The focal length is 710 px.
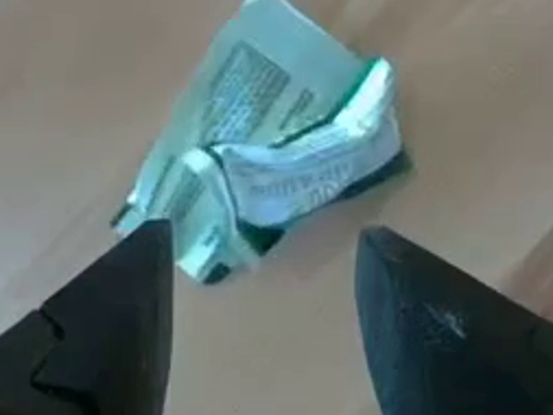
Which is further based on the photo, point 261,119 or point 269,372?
point 269,372

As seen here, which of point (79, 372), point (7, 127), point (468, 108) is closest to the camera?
point (79, 372)

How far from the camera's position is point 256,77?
155 millimetres

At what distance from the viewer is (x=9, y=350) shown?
0.066 metres

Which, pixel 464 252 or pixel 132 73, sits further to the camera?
pixel 464 252

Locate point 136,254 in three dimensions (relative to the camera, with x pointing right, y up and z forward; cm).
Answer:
(-1.9, -0.6, 9.4)

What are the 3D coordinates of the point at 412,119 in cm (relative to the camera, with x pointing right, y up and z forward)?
(3.1, 2.1, 16.8)

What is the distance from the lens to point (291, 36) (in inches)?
6.03

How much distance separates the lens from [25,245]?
0.156 meters

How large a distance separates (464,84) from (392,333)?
0.091 metres

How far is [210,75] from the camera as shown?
153 mm

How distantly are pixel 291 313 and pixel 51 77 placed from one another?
0.262ft

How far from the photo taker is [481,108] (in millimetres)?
171

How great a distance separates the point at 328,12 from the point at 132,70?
1.79 inches

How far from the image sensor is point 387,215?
6.84 inches

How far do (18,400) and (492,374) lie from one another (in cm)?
4.3

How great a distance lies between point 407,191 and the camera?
0.568 ft

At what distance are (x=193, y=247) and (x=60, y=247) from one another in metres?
0.030

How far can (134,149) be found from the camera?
0.155 meters

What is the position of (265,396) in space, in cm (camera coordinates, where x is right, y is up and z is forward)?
(-0.3, -4.6, 18.1)

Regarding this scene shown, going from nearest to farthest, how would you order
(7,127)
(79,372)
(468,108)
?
(79,372)
(7,127)
(468,108)

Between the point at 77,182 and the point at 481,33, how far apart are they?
0.099 metres

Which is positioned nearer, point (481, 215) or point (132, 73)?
point (132, 73)
